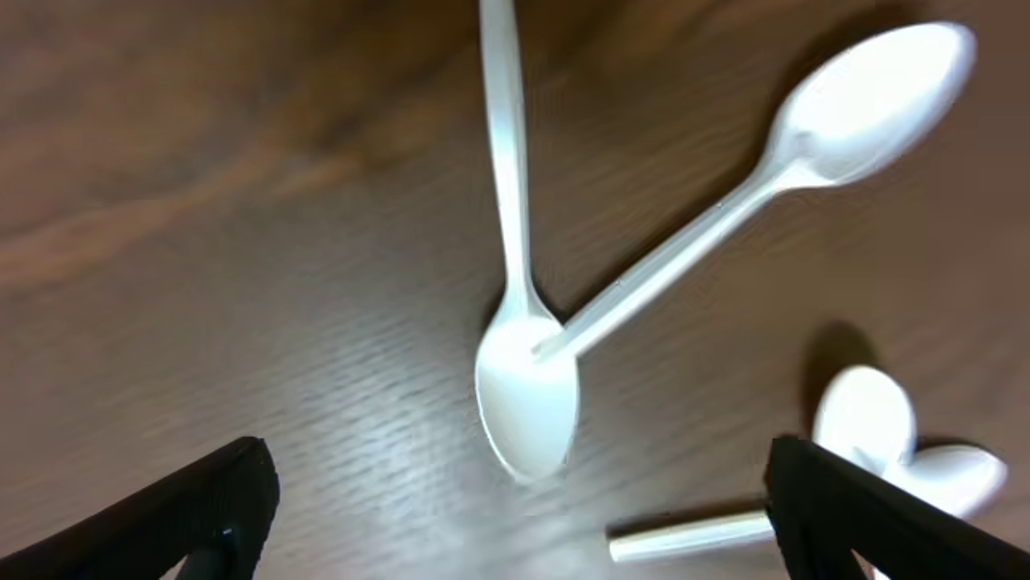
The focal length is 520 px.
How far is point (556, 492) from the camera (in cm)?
20.4
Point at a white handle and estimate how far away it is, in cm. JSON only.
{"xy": [725, 532], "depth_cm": 21.4}
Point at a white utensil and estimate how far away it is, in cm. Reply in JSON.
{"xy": [871, 102], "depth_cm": 17.5}
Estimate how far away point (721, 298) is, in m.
0.190
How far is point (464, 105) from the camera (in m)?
0.166
